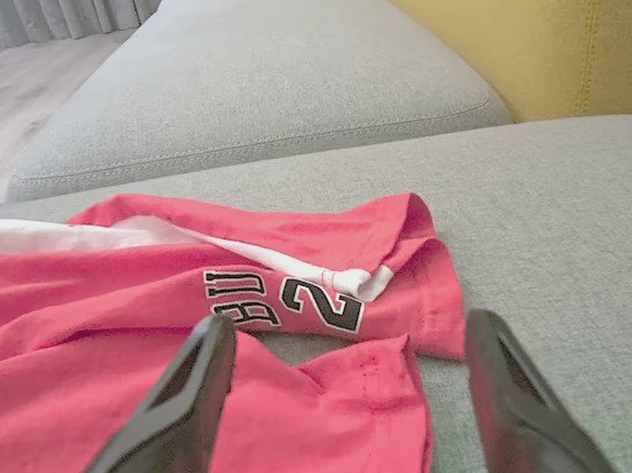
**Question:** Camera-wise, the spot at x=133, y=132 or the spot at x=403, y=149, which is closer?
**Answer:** the spot at x=403, y=149

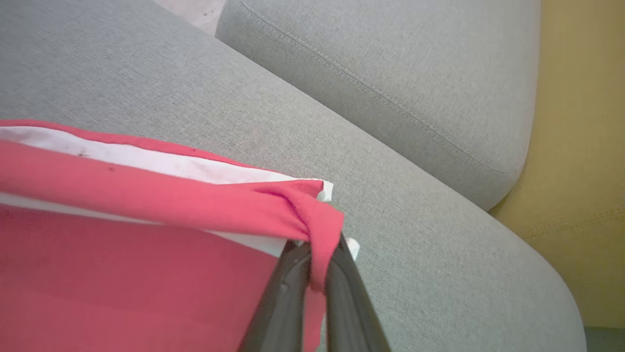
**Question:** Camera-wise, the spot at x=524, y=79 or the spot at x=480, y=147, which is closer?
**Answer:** the spot at x=480, y=147

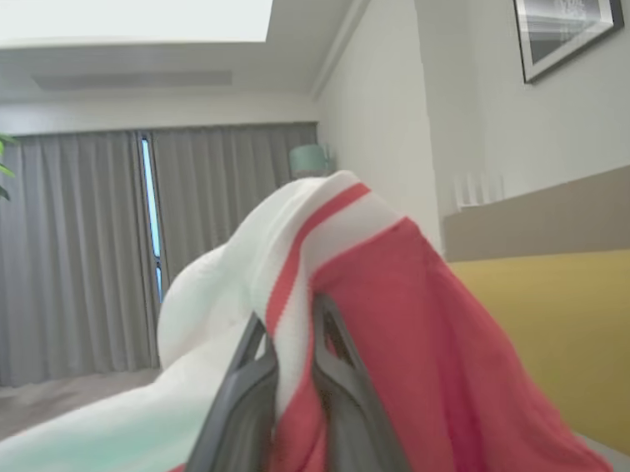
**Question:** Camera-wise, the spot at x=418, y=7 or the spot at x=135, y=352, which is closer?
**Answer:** the spot at x=418, y=7

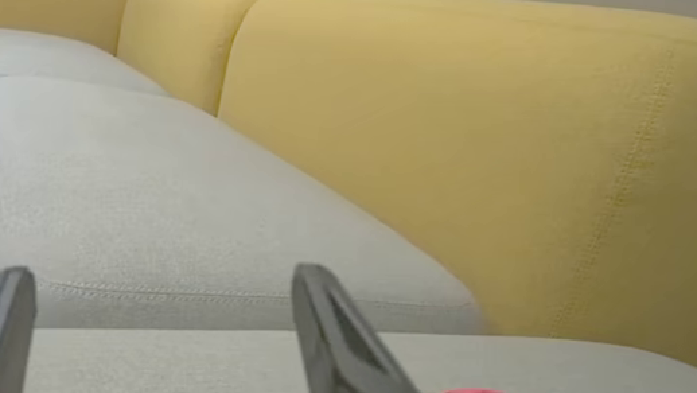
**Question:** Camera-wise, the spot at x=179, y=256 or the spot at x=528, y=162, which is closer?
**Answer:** the spot at x=179, y=256

